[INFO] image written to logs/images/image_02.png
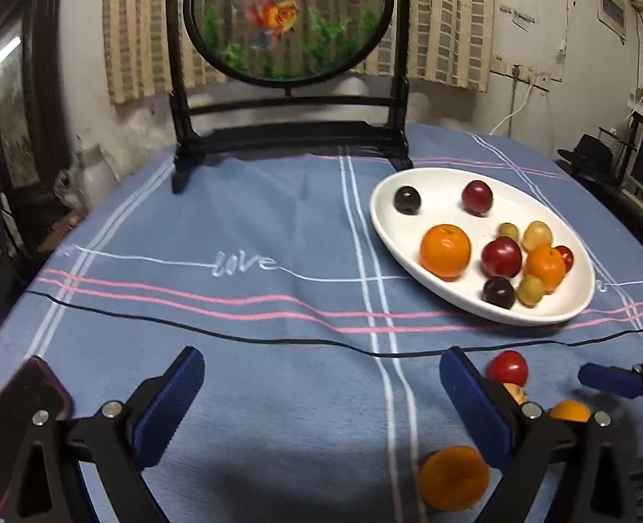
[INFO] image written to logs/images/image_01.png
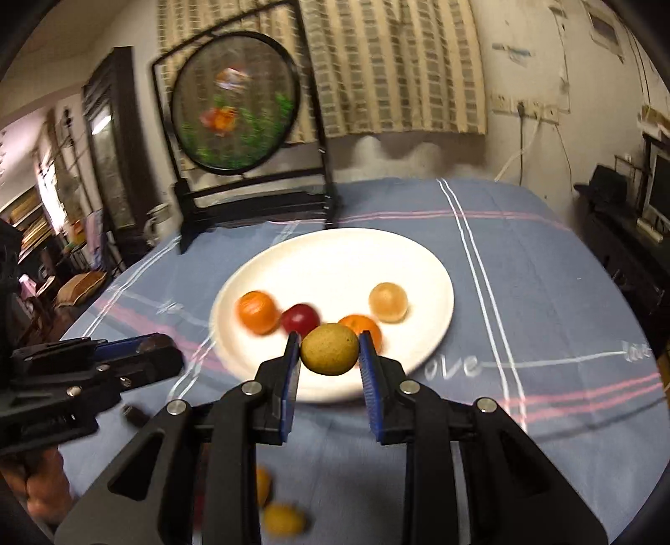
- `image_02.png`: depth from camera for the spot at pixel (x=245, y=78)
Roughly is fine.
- roughly 0.36 m
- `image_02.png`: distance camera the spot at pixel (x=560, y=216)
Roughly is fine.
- roughly 0.32 m
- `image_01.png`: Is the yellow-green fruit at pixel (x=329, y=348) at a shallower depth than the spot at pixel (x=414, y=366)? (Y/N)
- Y
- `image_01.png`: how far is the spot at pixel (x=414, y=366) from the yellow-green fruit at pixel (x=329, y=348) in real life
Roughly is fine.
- roughly 0.10 m
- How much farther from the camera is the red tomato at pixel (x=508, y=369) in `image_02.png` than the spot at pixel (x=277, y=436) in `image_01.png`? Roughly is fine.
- 0.09 m
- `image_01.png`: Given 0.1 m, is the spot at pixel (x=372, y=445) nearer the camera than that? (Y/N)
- N
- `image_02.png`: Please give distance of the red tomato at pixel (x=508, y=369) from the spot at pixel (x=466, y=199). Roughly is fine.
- roughly 0.22 m
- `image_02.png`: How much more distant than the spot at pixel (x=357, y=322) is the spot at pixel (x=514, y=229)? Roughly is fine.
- roughly 0.05 m
